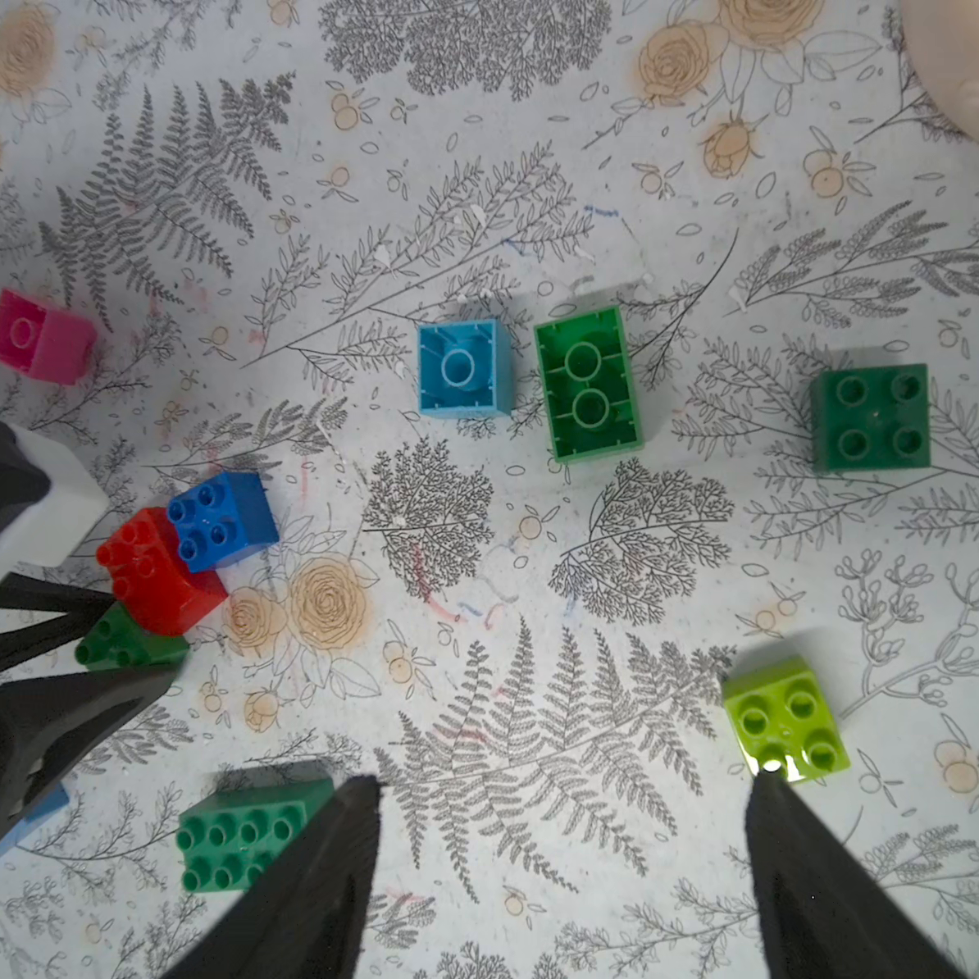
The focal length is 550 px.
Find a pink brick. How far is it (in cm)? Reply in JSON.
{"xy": [42, 339], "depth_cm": 25.0}
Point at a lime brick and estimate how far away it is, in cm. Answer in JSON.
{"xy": [775, 702], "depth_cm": 18.6}
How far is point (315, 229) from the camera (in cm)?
24.7
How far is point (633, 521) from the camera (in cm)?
21.6
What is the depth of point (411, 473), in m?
0.236
